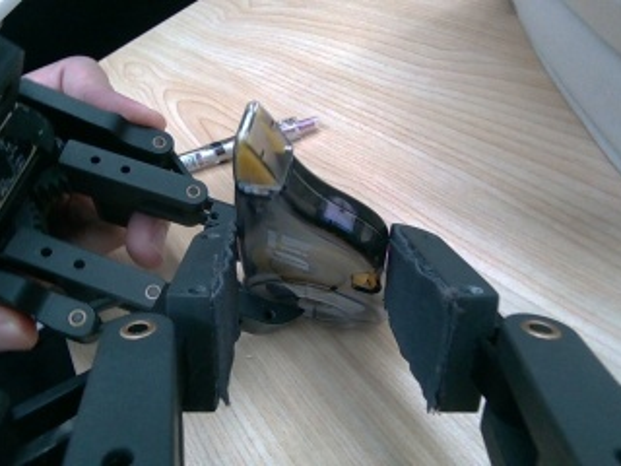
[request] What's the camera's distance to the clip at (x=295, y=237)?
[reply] I'd say 9.3 centimeters.
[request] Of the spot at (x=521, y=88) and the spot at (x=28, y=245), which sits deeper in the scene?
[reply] The spot at (x=521, y=88) is farther.
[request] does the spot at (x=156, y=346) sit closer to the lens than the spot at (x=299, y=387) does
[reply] Yep
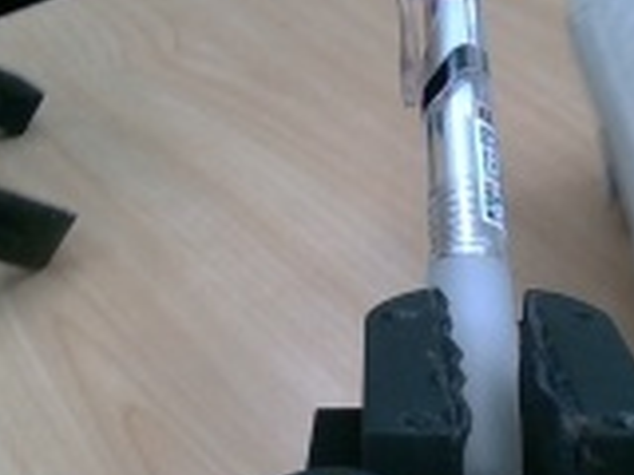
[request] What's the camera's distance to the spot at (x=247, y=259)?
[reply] I'd say 30.8 centimeters.
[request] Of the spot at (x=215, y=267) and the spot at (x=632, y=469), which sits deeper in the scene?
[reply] The spot at (x=215, y=267) is farther.
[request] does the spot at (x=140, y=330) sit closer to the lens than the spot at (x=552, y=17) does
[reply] Yep
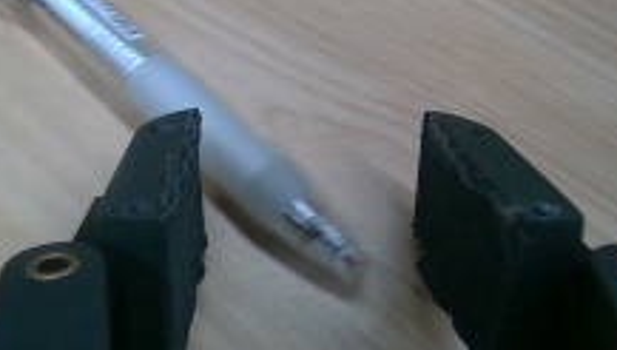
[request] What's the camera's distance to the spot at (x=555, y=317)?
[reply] I'd say 7.5 centimeters.
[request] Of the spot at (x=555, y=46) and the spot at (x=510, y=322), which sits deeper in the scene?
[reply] The spot at (x=555, y=46) is farther.
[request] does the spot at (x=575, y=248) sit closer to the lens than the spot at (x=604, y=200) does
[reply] Yep
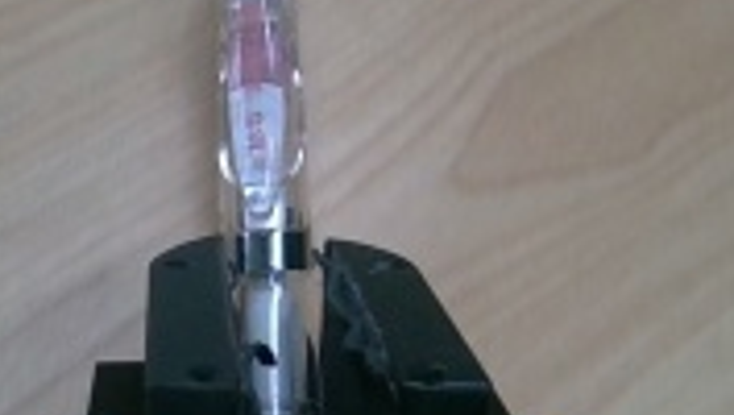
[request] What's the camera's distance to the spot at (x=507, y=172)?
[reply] I'd say 14.1 centimeters.
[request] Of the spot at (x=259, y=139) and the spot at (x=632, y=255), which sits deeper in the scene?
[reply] The spot at (x=632, y=255) is farther.
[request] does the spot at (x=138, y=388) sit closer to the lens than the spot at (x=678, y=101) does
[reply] Yep
